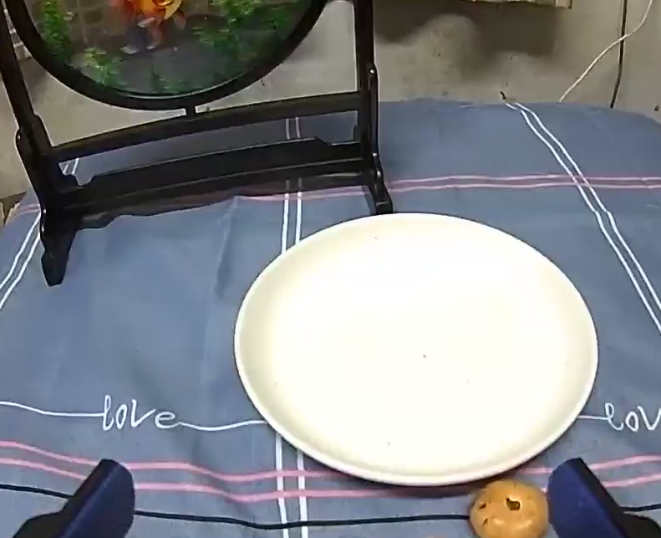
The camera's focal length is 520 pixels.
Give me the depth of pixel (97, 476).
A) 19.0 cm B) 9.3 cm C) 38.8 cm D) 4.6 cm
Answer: B
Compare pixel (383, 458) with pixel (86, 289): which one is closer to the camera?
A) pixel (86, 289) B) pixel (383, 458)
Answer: B
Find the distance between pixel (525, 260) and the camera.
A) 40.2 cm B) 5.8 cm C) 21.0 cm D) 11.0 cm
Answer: A
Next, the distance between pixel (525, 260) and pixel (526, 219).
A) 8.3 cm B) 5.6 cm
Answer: A
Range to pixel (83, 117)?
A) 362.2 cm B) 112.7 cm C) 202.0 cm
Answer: B
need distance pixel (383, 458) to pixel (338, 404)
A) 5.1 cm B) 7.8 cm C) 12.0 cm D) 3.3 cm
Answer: A
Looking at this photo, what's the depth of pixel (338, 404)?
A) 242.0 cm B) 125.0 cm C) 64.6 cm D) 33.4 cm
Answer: D
